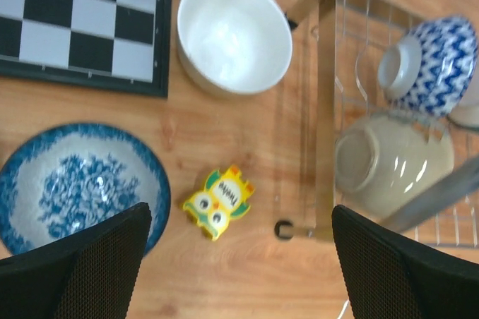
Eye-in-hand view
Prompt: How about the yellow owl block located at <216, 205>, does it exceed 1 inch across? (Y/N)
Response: Y

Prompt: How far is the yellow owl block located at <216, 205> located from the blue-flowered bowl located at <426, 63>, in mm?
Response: Around 254 millimeters, point to point.

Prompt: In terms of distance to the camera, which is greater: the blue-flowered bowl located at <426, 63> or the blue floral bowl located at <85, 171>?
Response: The blue-flowered bowl is deeper.

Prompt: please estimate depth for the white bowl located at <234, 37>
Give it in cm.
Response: 33.5 centimeters or so.

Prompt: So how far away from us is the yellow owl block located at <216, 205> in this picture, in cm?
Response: Somewhere near 30.2 centimeters.

